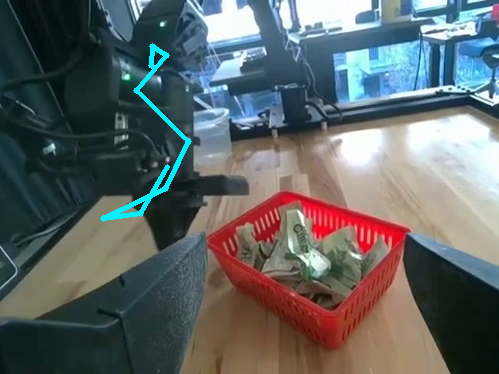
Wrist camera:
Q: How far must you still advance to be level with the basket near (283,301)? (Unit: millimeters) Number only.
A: 119
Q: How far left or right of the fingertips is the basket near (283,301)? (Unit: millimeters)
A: left 7
